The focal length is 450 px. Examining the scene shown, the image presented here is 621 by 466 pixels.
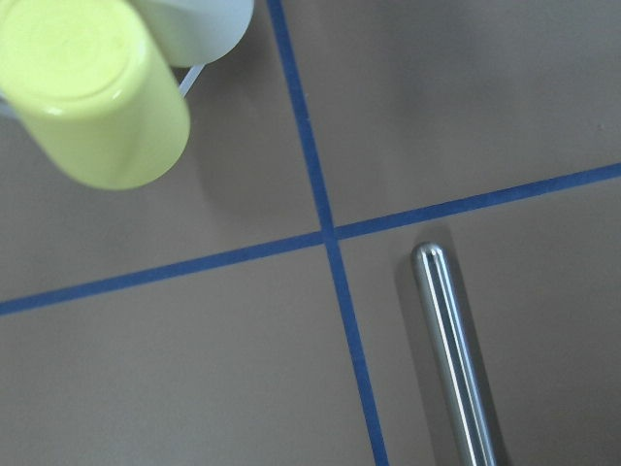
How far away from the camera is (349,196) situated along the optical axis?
323 mm

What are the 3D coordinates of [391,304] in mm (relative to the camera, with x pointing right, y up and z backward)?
(59, -50, -328)

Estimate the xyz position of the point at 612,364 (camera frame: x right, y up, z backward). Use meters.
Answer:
(0.223, -0.095, -0.332)

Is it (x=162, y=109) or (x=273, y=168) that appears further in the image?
(x=273, y=168)

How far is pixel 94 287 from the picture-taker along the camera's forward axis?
326 mm

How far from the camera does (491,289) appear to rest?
12.88 inches

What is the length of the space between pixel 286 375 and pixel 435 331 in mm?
112

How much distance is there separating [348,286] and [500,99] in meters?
0.171

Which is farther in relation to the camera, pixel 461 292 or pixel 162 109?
pixel 461 292

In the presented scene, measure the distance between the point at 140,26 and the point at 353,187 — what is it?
0.586ft

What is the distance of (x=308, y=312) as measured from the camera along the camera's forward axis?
328 millimetres

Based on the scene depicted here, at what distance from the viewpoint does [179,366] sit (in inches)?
13.02

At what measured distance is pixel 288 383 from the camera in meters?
0.332

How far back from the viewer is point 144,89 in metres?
0.191

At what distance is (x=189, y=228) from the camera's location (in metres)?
0.324

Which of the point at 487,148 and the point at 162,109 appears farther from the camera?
the point at 487,148

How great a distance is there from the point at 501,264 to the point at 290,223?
155 mm

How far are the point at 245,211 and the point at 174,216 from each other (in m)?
0.051

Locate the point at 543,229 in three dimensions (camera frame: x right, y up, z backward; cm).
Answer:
(16.8, 0.4, -32.5)

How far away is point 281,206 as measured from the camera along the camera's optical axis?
32.3 centimetres

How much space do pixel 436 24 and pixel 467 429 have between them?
28.8 cm
